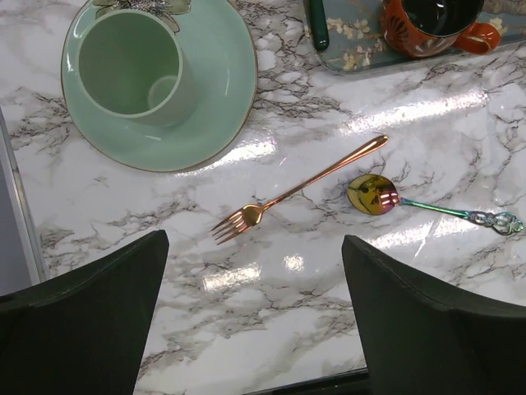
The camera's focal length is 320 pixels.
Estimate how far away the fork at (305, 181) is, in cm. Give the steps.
Real span: about 21.5 cm
Edge pixels: (214, 237), (384, 135)
Span in pixels = sqrt((384 - 214)^2 + (237 - 135)^2) = 198 px
Depth = focal length * real span / span in pixels = 320 * 21.5 / 198 = 34.7 cm
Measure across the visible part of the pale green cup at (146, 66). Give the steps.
Real span: about 8.1 cm
Edge pixels: (79, 78), (186, 60)
Span in pixels = sqrt((186 - 79)^2 + (78 - 60)^2) = 109 px
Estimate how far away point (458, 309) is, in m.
0.064
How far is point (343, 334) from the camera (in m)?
0.364
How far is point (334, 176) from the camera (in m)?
0.350
